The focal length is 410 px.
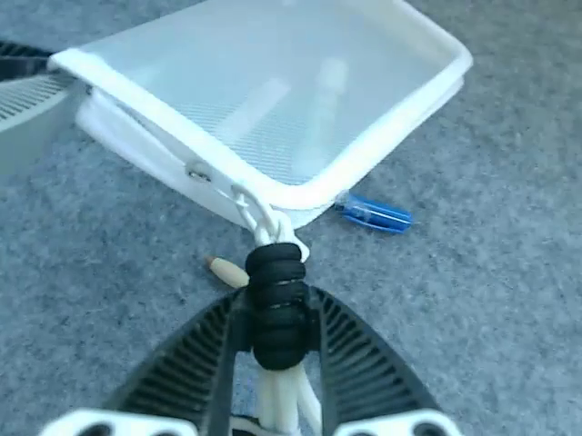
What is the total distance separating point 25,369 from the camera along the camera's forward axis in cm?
21.3

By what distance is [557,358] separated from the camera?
0.741 feet

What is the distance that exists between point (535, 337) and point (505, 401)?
0.130 feet

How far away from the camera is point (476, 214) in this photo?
24.9cm

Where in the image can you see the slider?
(196, 172)

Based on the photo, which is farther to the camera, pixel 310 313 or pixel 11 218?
pixel 11 218

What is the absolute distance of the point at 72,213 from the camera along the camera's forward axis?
24.0cm

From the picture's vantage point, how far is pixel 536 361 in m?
0.23

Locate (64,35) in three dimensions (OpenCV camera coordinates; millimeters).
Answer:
(-161, -124, 277)

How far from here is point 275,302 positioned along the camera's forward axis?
0.382ft

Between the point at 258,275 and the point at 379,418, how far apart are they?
55 mm

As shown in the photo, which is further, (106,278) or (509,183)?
(509,183)

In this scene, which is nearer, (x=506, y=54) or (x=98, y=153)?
(x=98, y=153)

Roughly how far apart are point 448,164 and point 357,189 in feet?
0.20

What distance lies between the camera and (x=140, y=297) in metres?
0.23

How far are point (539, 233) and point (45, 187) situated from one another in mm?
297

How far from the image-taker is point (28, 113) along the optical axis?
0.14 metres

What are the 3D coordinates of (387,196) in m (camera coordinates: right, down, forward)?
(0.053, -0.013, 0.250)
